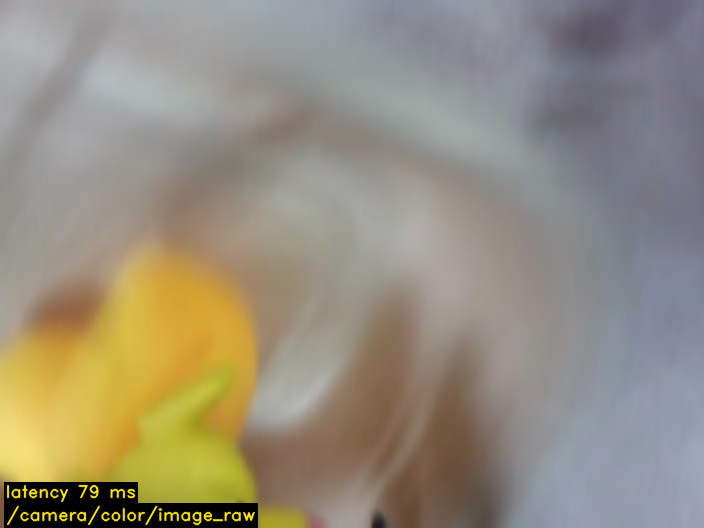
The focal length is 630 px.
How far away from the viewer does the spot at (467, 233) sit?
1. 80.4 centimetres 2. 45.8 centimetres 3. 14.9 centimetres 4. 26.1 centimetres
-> 3
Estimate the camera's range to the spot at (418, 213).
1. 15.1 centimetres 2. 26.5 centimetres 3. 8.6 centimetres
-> 1
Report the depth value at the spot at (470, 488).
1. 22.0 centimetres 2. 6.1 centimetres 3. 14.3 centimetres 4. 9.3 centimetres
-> 3
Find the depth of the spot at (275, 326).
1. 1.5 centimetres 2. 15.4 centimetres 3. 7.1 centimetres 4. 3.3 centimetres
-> 2
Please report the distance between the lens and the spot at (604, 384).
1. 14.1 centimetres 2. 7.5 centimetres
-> 1
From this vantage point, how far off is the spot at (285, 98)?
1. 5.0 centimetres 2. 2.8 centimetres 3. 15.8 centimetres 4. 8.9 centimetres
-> 3
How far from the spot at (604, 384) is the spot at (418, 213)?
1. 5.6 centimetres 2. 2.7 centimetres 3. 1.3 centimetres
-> 1
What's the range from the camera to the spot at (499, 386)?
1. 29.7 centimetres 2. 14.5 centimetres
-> 2
